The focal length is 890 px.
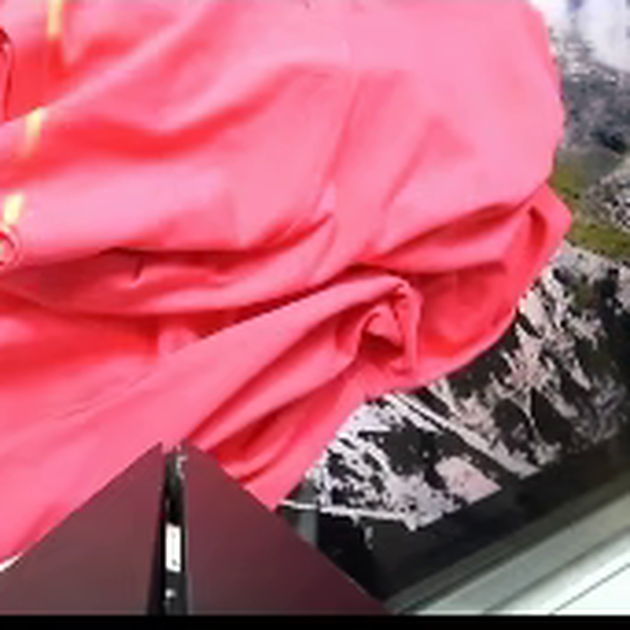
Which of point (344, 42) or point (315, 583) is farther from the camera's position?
point (344, 42)

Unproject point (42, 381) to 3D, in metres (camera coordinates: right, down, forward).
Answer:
(-0.127, 0.031, 0.410)

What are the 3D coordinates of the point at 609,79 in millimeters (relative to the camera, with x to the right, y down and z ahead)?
(214, -172, 646)

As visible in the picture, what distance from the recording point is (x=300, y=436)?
1.659 feet

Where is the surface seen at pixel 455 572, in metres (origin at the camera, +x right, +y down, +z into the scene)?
(0.093, 0.172, 0.589)

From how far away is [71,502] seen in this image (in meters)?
0.419

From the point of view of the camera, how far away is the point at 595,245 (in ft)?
2.120

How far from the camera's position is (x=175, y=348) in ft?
1.470

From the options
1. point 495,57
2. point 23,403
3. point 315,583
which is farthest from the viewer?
point 495,57

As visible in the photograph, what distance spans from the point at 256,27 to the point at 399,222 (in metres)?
0.137

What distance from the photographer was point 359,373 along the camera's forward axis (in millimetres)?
520

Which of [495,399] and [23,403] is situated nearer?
[23,403]

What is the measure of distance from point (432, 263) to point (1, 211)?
0.826ft

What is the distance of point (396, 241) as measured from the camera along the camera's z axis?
0.509 meters

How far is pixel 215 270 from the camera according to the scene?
1.482 feet

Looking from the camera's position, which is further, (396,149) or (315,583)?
(396,149)

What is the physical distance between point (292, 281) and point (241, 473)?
110 mm

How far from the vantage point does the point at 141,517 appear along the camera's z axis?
4.94 inches

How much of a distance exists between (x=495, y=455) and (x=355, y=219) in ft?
0.685

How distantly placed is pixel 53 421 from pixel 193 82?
17.8 centimetres

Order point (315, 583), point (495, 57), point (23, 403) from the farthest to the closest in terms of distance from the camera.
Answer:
point (495, 57), point (23, 403), point (315, 583)

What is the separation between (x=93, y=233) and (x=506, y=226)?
27.5 cm

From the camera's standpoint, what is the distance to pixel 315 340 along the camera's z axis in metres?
0.489
